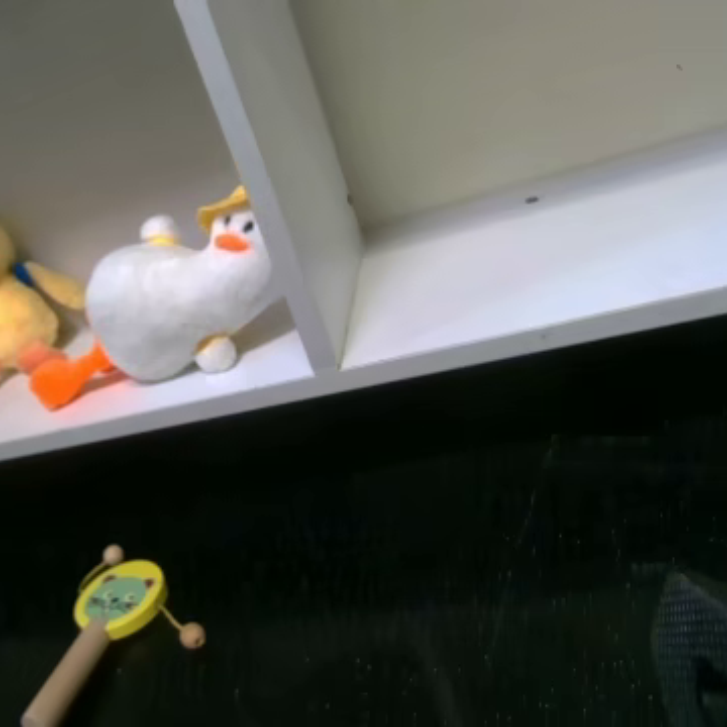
**Question:** Is the wooden handle near [61, 687] at a distance of less than 100 millimeters from the tips of the gripper fingers?
**Answer:** No.

**Question:** how far is the white goose plush off the gripper centerline, left or right?
**Answer:** About 53 millimeters left, I think.

**Question:** How far are the gripper fingertips from the yellow plush duck?
**Answer:** About 411 millimeters.

**Question:** What is the depth value of the white goose plush?
**Answer:** I'd estimate 344 millimeters.

